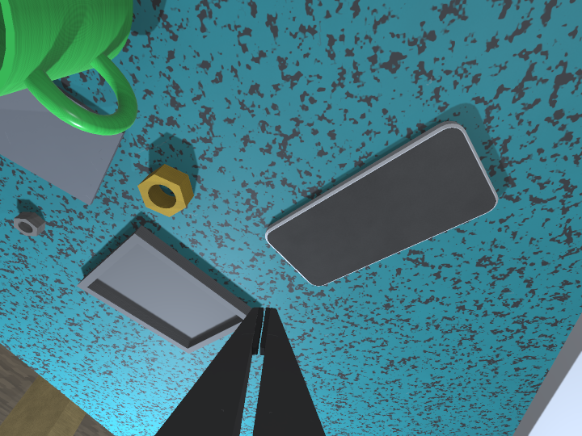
lateral and vertical TCP move to point (577, 9): Right: 15 cm, then up: 13 cm.
fingers-to-tile vertical offset, tool frame: Up: 5 cm.
fingertip distance (the phone): 13 cm.
jaw tips to the nut at (161, 198) forward along the gripper's pointing direction: 12 cm.
closest to end effector among the nut at (29, 224) and the tray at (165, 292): The tray.
in-hand camera vertical offset from the gripper axis to point (26, 144): Up: 5 cm.
